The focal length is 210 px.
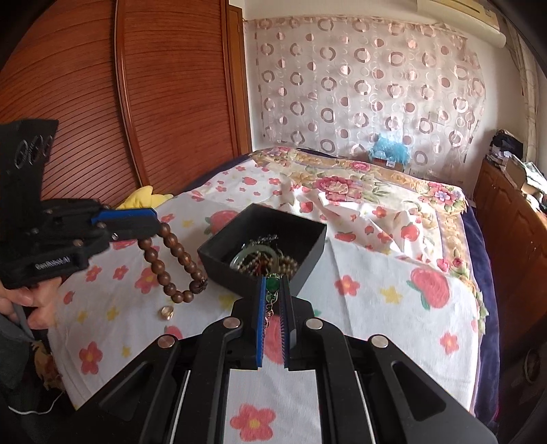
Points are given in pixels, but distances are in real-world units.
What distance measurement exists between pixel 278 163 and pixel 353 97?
3.560ft

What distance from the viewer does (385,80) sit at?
1.276m

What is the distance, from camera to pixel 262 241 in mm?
327

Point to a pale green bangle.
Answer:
[254, 254]

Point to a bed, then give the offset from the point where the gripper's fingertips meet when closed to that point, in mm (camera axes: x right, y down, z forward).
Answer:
(393, 273), offset (181, 28, 145)

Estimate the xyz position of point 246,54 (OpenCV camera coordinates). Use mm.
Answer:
(-277, -1892, 1654)

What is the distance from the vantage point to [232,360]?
65mm

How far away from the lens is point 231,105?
1.159 m

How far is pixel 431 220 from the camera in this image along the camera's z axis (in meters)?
0.799

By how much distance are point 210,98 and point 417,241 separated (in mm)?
1232

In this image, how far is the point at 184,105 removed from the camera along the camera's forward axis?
0.870 m

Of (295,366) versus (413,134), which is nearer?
(295,366)

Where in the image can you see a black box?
(308,246)

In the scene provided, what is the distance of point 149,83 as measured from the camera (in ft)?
2.121

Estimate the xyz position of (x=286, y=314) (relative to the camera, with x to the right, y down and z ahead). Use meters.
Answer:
(0.006, 0.037, 0.086)

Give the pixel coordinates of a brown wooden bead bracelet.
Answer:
(178,263)

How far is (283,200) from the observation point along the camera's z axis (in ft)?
3.115

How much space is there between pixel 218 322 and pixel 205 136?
1.222 meters

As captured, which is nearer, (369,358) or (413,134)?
(369,358)

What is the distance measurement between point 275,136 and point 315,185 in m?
1.361

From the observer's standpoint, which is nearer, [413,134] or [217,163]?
[217,163]
